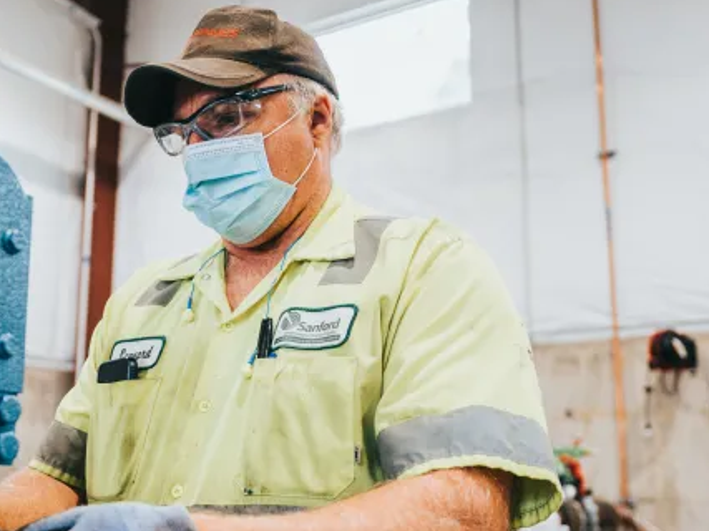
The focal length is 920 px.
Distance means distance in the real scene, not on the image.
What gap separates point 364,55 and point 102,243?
2.13 meters

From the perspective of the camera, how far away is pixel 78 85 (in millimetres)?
5987

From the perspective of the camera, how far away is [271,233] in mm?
1480

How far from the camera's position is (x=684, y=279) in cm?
451

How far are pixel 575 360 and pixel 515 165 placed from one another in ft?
3.46

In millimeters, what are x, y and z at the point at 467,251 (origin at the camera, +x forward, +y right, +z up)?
(1204, 142, 18)

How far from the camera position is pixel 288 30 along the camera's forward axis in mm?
1491

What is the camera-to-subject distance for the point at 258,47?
1444mm

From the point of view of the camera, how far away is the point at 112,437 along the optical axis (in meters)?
1.31

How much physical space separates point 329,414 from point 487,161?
158 inches

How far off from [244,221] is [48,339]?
14.7ft

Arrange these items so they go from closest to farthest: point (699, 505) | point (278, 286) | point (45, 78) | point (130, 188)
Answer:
point (278, 286) → point (699, 505) → point (45, 78) → point (130, 188)

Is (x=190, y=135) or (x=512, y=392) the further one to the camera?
(x=190, y=135)

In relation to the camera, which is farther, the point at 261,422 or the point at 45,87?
the point at 45,87

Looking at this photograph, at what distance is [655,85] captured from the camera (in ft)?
15.4

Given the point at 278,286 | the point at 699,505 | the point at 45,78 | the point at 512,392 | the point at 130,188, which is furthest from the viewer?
the point at 130,188

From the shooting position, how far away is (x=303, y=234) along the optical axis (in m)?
1.42

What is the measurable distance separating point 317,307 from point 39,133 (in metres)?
4.90

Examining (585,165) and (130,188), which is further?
(130,188)

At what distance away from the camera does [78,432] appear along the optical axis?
1.40m

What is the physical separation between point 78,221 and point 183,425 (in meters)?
4.95

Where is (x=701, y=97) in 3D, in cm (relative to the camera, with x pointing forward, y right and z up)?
(459, 162, 80)

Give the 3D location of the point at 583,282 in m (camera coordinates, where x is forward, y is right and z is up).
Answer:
(4.70, 1.11, -0.09)
